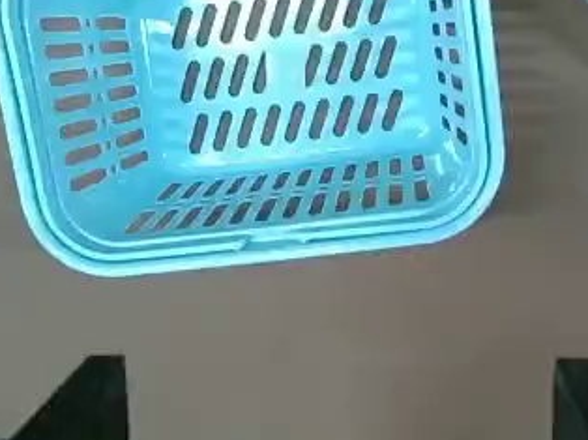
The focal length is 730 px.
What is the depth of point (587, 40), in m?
0.63
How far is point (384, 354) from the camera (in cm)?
67.8
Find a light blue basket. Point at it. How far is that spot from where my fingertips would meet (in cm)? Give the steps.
Where the fingertips would meet: pixel (345, 369), depth ~ 15.6 cm
Light blue basket: pixel (240, 81), depth ~ 64.4 cm
Forward = object depth - fingertip depth = 64.4 - 15.6 = 48.8 cm
Right of the fingertips ~ -11.8 cm
Down from the fingertips ~ -9.7 cm
Total distance = sqrt(forward**2 + right**2 + down**2) = sqrt(48.8**2 + (-11.8)**2 + (-9.7)**2) = 51.1 cm
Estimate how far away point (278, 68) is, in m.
0.64
